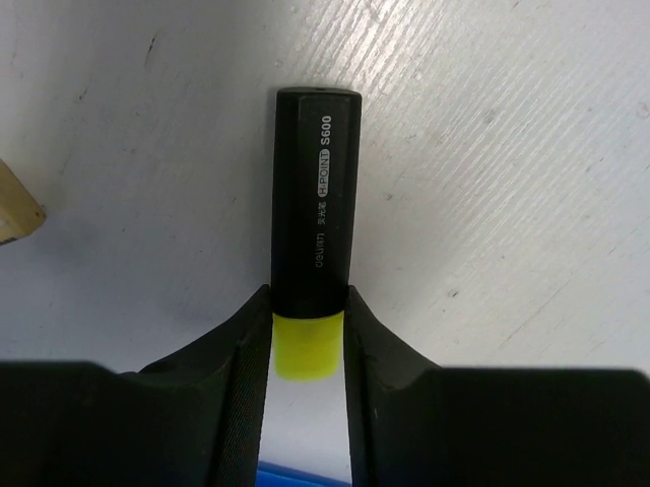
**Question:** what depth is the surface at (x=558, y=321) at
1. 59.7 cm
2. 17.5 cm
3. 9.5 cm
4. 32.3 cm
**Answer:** 2. 17.5 cm

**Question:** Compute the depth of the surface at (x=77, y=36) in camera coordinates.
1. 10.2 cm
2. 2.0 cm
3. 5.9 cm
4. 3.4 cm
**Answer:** 1. 10.2 cm

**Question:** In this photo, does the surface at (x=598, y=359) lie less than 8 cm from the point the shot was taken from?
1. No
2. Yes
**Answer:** 1. No

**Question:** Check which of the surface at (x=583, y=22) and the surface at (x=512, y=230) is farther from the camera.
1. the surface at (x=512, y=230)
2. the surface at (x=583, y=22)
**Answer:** 1. the surface at (x=512, y=230)

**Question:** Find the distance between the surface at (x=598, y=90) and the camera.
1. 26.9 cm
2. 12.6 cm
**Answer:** 2. 12.6 cm

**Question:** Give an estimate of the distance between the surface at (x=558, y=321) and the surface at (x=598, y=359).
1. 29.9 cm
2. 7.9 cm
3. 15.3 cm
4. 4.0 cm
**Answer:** 4. 4.0 cm

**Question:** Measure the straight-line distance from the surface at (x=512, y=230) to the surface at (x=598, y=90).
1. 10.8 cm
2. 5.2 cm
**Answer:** 2. 5.2 cm

